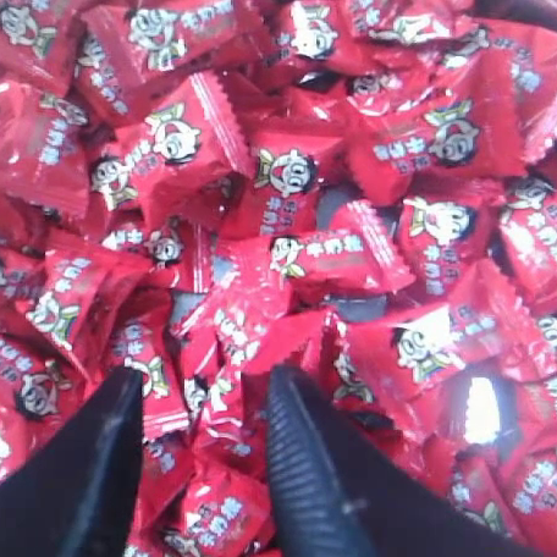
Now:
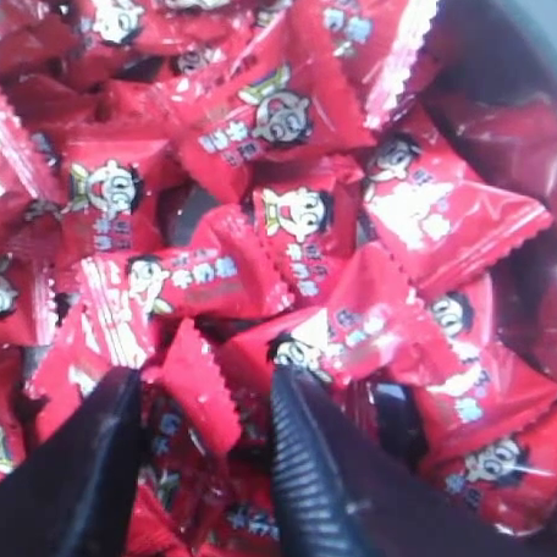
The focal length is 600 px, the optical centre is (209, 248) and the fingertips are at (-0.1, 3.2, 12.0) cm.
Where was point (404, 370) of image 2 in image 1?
[509, 365]
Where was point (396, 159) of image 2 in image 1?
[532, 193]
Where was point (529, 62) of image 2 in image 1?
out of view
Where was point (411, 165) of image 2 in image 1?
[546, 200]
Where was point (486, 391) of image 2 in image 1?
out of view
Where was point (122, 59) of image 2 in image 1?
[307, 71]
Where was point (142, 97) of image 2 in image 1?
[327, 104]
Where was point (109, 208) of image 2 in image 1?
[284, 189]
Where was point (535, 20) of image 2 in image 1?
out of view
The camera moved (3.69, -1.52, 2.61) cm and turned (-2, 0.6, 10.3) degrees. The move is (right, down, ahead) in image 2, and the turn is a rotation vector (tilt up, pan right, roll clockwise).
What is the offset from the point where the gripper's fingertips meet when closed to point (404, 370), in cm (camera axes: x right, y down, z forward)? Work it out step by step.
Match in image 1: (509, 365)
Lens distortion: small
With the camera's turn undone = (509, 365) rotated by (2, -0.6, -10.3) degrees = (514, 289)
Shift in x = 514 - 404 = 110 px
Pixels from centre = 514 - 209 = 305 px
Depth = (focal length * move right - pixels from centre * move ahead) / shift = (600 * 3.69 - 305 * 2.61) / 110 = (2214 - 796.05) / 110 = 1417.95 / 110 = 12.9 cm
Right of the camera = (x - centre x) * depth / focal length = (404 - 209) * 12.9 / 600 = 4.2 cm
Down from the camera = (y - centre y) * depth / focal length = (370 - 248) * 12.9 / 600 = 2.6 cm
From the fingertips = (right, down, depth) - fingertips = (4.2, 2.6, 12.9) - (-0.1, 3.2, 12.0) = (4.3, -0.6, 0.9) cm
Would closing now pinch that exact spot? maybe
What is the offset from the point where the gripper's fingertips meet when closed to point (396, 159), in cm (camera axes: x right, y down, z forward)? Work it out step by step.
Match in image 1: (532, 193)
Lens distortion: small
With the camera's turn undone = (532, 193) rotated by (2, -0.6, -10.3) degrees = (509, 116)
Shift in x = 509 - 396 = 113 px
Pixels from centre = 509 - 209 = 300 px
Depth = (focal length * move right - pixels from centre * move ahead) / shift = (600 * 3.69 - 300 * 2.61) / 113 = (2214 - 783) / 113 = 1431 / 113 = 12.7 cm
Right of the camera = (x - centre x) * depth / focal length = (396 - 209) * 12.7 / 600 = 4.0 cm
Down from the camera = (y - centre y) * depth / focal length = (159 - 248) * 12.7 / 600 = -1.9 cm
From the fingertips = (right, down, depth) - fingertips = (4.0, -1.9, 12.7) - (-0.1, 3.2, 12.0) = (4.1, -5.1, 0.7) cm
Would closing now pinch that exact spot? no
